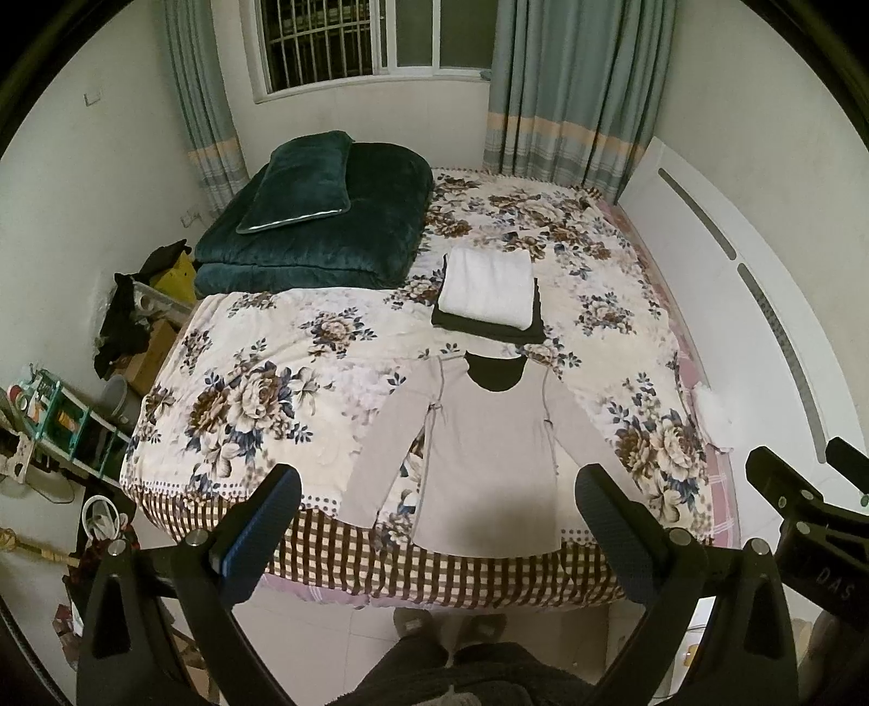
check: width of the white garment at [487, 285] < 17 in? Yes
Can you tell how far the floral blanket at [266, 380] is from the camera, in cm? 81.1 cm
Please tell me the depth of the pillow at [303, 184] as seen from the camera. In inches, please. 37.4 in
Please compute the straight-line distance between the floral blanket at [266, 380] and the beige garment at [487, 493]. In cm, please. 62.5 cm
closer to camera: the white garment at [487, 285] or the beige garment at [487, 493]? The beige garment
